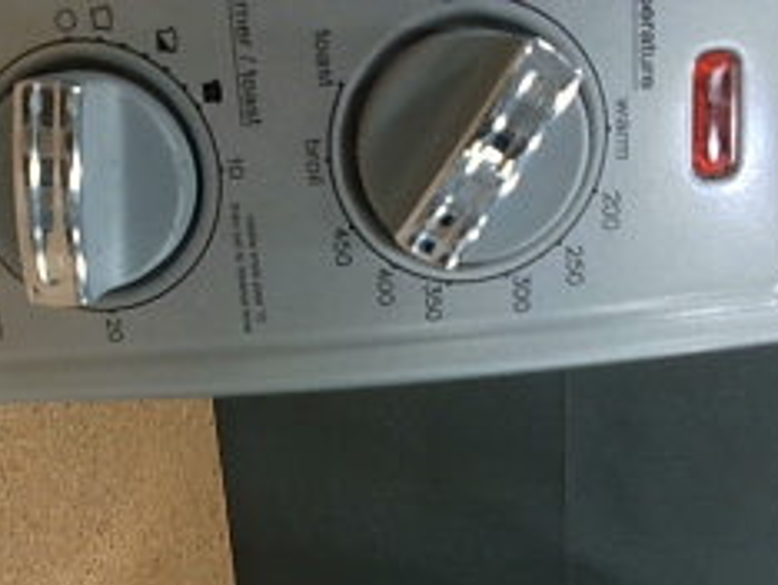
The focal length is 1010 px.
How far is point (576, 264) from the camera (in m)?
0.164
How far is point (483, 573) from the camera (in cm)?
57.0
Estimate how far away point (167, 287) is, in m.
0.171
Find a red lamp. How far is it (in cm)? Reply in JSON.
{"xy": [719, 117], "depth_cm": 15.8}
